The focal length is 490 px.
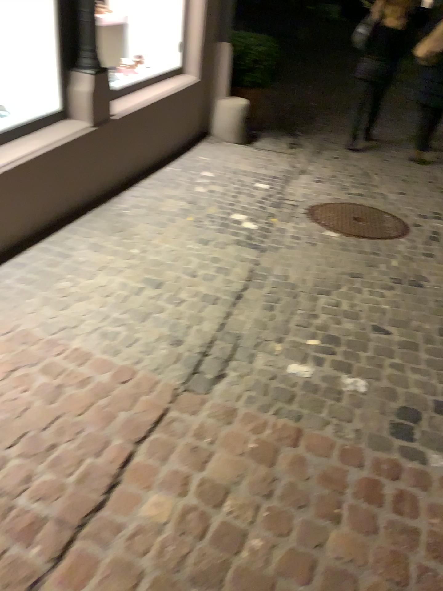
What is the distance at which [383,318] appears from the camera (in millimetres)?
2377

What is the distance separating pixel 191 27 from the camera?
15.0 feet

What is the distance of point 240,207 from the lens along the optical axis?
3.57 m

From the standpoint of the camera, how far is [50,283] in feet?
7.58

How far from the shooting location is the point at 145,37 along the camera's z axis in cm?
442

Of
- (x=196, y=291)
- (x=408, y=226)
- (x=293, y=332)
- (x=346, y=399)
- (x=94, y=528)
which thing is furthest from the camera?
(x=408, y=226)

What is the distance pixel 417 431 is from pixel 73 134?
239 cm

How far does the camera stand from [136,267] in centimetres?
256

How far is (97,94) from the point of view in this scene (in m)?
3.03

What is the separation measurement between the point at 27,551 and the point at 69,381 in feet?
2.07

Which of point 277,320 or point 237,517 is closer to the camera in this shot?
point 237,517

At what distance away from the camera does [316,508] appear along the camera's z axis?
4.65ft

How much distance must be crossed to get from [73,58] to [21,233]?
3.85 feet

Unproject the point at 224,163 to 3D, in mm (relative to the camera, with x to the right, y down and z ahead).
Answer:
(29, -1153, 4484)

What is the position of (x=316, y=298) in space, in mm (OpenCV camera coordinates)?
(493, 45, 2514)

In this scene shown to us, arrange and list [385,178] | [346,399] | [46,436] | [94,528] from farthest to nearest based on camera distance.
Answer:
[385,178] > [346,399] > [46,436] > [94,528]

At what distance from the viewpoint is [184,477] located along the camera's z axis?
148 cm

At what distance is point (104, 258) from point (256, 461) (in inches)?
57.7

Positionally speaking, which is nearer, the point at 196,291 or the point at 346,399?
the point at 346,399

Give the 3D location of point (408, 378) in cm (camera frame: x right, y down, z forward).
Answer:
(76, 36, 198)

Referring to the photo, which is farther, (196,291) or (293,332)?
(196,291)

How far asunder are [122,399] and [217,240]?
4.97ft

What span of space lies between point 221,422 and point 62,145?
1870 millimetres
